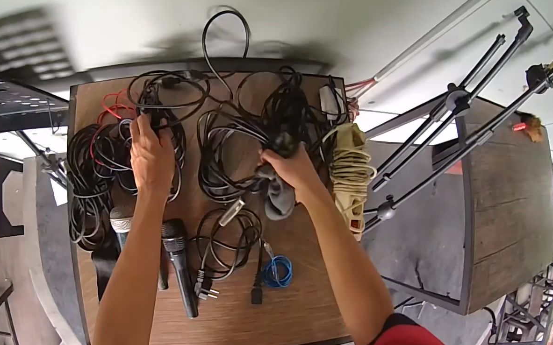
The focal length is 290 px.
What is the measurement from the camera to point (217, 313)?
1.667 ft

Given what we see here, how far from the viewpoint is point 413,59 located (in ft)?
2.073

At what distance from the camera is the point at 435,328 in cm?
147.4

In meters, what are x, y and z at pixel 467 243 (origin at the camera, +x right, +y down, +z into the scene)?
(0.607, 0.189, 0.727)

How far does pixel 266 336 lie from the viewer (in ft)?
1.730

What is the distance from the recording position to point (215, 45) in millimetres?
524

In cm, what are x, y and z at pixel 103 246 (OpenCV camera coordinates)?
(-32.1, 13.4, 45.3)

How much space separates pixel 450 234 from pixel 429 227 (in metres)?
0.223

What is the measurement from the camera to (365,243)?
143.1 cm

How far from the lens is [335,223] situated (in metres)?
0.401

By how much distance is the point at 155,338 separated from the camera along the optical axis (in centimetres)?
47.0

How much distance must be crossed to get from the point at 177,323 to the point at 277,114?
461 mm

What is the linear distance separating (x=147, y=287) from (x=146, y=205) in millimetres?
119

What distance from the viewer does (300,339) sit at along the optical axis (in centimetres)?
55.1

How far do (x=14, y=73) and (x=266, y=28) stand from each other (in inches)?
22.52

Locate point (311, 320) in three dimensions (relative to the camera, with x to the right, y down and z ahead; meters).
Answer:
(0.086, 0.311, 0.556)
